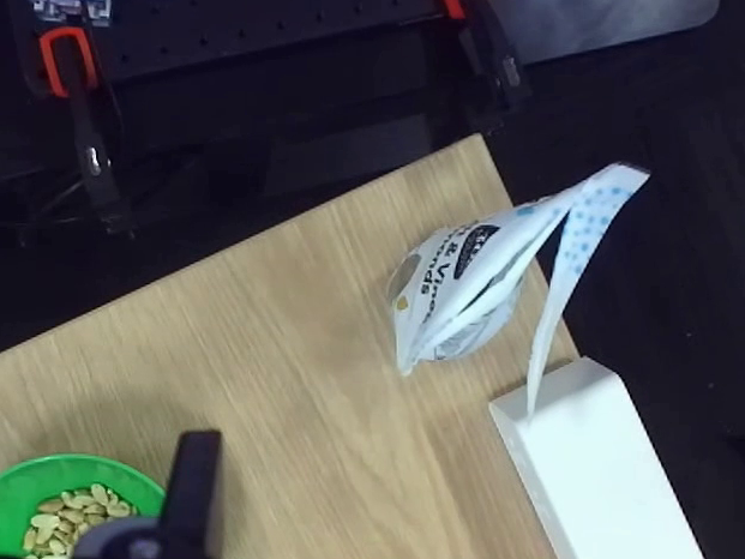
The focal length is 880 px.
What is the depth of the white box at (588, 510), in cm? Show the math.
True size ≈ 8.6 cm
Edge pixels: (544, 531), (664, 476)
Size in pixels = √((664 − 544)² + (531 − 476)²) = 132 px
Depth = focal length × true size ÷ size in pixels = 880 × 8.6 ÷ 132 = 57.3 cm
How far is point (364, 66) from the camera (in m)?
0.58
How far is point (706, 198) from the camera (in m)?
1.41
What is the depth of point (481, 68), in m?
0.58
